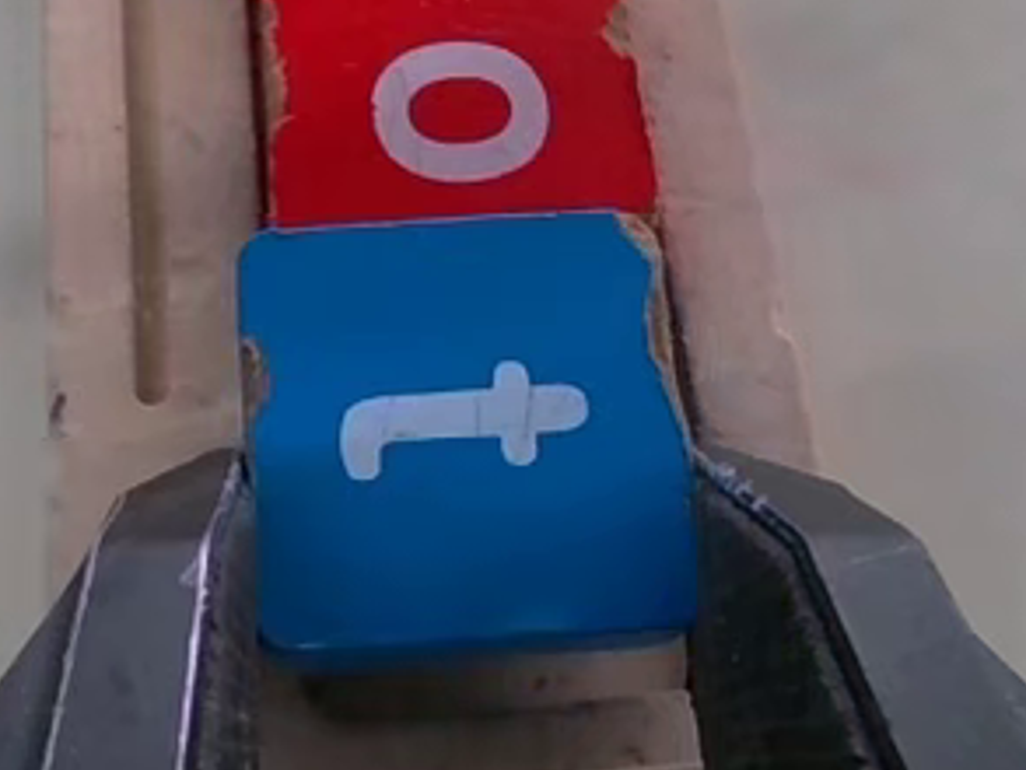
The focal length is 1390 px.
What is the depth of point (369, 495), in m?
0.094
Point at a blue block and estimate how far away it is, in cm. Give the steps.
Pixel: (467, 449)
Endpoints: (252, 455), (682, 425)
Size in pixels = √((682 − 252)² + (455 − 425)²) = 431 px
True size ≈ 3.0 cm
Depth = focal length × true size ÷ size in pixels = 1390 × 3.0 ÷ 431 = 9.7 cm
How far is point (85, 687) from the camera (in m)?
0.069
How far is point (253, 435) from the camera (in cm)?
9.6
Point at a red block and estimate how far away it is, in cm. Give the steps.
Pixel: (446, 75)
Endpoints: (268, 85), (635, 70)
Size in pixels = √((635 − 268)² + (85 − 70)²) = 367 px
True size ≈ 3.0 cm
Depth = focal length × true size ÷ size in pixels = 1390 × 3.0 ÷ 367 = 11.4 cm
